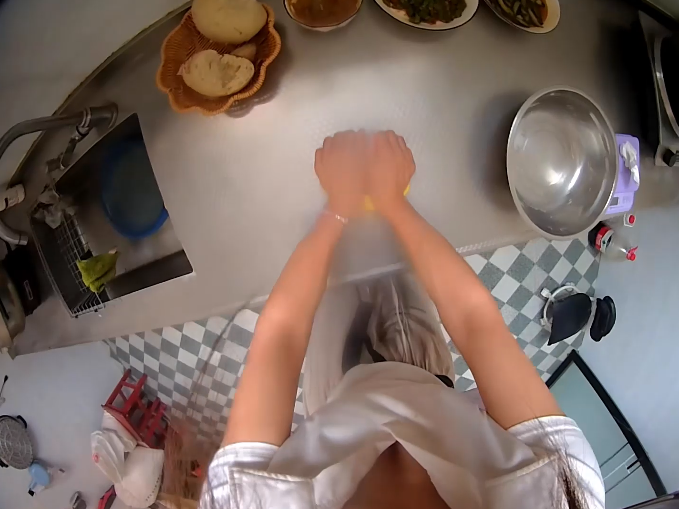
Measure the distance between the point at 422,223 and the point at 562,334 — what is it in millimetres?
1515

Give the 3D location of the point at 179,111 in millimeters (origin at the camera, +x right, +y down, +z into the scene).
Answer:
(-255, -226, 371)

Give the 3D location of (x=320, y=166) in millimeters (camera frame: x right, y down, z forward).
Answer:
(-31, -134, 433)

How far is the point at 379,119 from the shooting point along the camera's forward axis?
1121 mm

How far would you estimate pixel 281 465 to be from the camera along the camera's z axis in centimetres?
20.0

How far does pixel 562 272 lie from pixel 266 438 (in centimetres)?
177.5

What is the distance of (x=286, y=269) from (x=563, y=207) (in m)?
0.524

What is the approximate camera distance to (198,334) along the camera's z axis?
1674mm

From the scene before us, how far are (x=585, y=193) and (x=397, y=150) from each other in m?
0.402

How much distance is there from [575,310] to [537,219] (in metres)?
1.273

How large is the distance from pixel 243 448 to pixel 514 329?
173.0 cm

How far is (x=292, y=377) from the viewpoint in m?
0.298

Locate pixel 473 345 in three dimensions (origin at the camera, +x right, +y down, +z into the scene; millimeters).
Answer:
(141, 96, 276)

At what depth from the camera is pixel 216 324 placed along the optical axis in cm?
159.2

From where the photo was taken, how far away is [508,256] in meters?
1.325

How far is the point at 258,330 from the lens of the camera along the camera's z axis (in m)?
0.305

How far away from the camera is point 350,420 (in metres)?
0.246

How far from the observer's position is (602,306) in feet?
3.502
